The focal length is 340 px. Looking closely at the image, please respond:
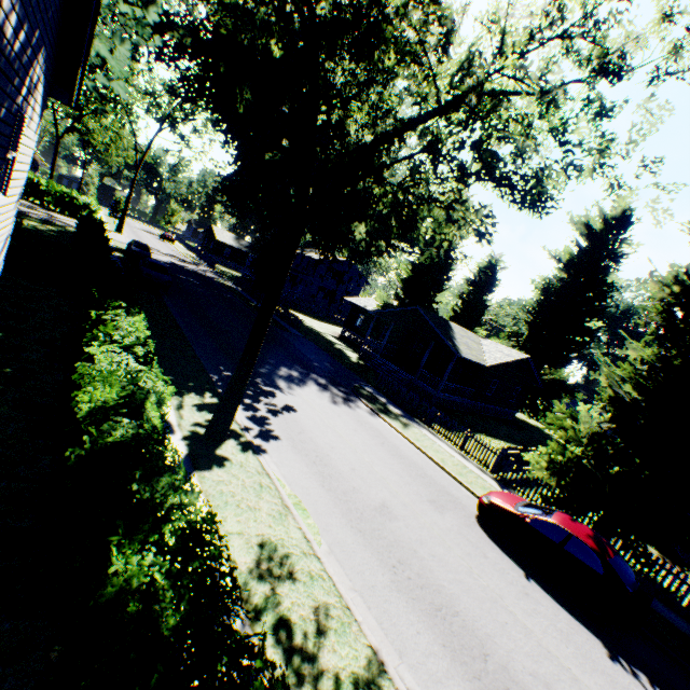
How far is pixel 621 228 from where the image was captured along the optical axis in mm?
35312

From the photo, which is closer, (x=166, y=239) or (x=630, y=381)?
(x=630, y=381)

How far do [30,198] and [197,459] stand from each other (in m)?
53.2

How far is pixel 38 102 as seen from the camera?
21.7 ft

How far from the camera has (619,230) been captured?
35.6 meters

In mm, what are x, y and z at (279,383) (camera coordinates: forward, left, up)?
(17047, 3223, -1891)

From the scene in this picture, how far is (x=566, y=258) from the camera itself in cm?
3728

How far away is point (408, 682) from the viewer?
18.8ft

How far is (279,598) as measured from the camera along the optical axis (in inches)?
238

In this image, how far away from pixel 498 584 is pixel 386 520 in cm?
328

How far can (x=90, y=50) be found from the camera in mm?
6977

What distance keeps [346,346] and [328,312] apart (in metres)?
18.1

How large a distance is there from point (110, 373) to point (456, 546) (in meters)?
10.0

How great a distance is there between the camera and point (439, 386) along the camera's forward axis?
27.0 metres

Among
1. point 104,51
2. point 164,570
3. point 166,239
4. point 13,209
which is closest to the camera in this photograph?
point 164,570

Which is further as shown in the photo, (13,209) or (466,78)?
(466,78)

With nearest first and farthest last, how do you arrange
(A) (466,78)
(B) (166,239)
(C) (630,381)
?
(A) (466,78)
(C) (630,381)
(B) (166,239)

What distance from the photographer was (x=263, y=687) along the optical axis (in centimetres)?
308

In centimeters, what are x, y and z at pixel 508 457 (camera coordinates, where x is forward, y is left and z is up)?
(1786, -846, -583)

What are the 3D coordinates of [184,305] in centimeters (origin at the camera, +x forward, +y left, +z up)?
(2419, 1122, 276)

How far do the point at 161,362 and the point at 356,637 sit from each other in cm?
1121

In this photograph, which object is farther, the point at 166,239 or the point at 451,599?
the point at 166,239

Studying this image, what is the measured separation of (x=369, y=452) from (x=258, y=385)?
5.77m
